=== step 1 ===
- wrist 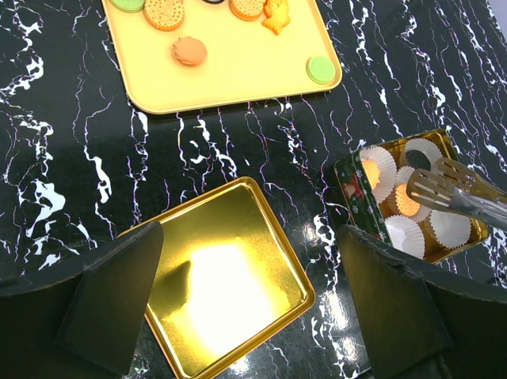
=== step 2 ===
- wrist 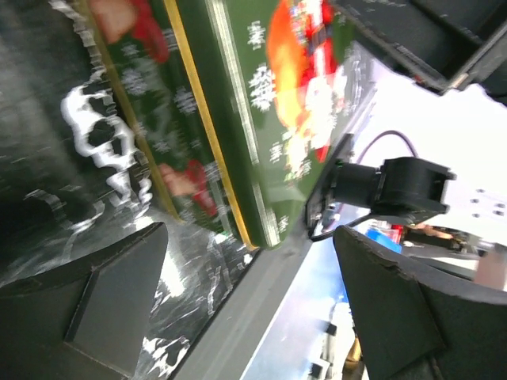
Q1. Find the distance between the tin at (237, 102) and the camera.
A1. roughly 112 millimetres

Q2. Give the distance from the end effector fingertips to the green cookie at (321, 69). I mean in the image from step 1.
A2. roughly 378 millimetres

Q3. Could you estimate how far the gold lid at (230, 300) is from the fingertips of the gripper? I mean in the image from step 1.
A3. roughly 222 millimetres

